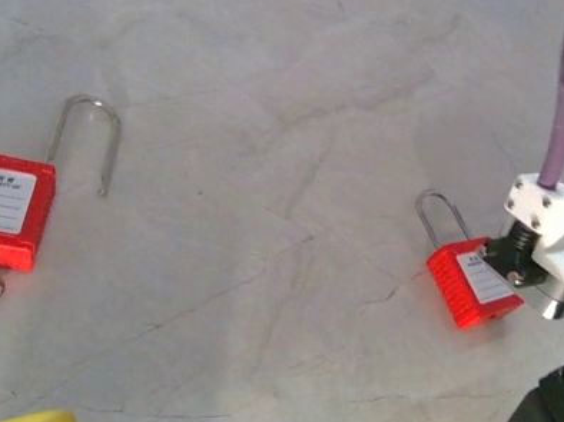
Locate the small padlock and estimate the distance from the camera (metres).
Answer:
[468,286], 0.299 metres

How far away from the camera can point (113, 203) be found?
28.3 cm

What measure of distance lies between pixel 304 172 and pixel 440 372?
0.136 meters

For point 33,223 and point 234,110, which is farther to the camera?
point 234,110

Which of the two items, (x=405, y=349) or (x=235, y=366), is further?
(x=405, y=349)

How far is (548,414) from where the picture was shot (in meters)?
0.180

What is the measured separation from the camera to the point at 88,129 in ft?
0.992

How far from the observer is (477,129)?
0.410 m

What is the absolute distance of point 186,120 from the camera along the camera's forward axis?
32.6 centimetres

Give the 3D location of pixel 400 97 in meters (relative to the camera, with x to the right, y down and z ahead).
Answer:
(0.085, -0.081, 0.399)

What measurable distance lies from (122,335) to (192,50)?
0.620ft

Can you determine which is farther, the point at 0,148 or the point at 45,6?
the point at 45,6

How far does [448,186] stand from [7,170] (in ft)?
0.835

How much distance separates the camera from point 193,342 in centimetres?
25.6

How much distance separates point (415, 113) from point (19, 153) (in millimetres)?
252

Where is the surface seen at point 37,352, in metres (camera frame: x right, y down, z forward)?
(-0.098, 0.058, 0.235)

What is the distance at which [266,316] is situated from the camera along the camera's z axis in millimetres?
274

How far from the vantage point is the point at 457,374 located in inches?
11.38
